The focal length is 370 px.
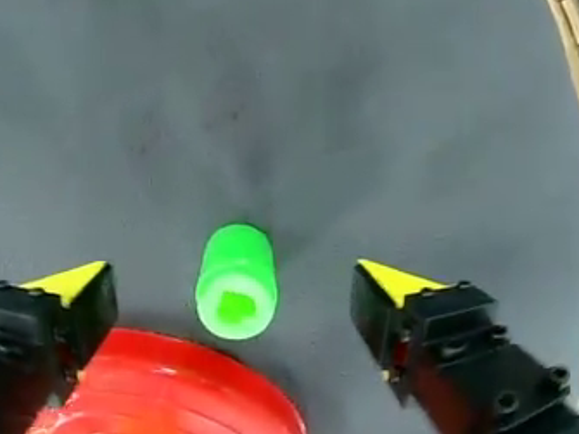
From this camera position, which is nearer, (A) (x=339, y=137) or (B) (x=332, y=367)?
(A) (x=339, y=137)

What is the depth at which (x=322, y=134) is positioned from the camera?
0.150m

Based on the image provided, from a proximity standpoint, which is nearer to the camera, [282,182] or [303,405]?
[282,182]

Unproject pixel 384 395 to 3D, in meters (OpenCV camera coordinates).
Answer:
(0.054, 0.101, 0.181)

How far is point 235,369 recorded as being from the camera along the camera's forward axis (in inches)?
6.30

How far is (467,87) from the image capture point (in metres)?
0.155

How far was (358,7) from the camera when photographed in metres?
0.141

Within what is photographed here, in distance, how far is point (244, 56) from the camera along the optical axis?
0.460 feet

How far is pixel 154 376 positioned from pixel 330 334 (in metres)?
0.081

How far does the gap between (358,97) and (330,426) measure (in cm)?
17.2

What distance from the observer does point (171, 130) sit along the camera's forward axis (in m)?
0.142

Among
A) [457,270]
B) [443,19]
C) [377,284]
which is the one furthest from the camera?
[457,270]

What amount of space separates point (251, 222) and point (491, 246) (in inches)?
4.92

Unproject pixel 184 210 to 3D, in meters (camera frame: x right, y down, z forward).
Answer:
(-0.044, -0.002, 0.149)

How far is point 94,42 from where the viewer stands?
0.130 m

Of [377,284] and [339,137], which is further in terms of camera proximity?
[339,137]

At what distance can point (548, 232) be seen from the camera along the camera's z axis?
178 millimetres

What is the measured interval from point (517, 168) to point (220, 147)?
0.499 feet

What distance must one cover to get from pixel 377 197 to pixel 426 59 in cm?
6.8

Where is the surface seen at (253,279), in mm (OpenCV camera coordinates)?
(-10, 18, 104)

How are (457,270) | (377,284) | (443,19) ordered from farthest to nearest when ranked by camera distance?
(457,270) → (443,19) → (377,284)

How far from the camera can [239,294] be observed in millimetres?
105
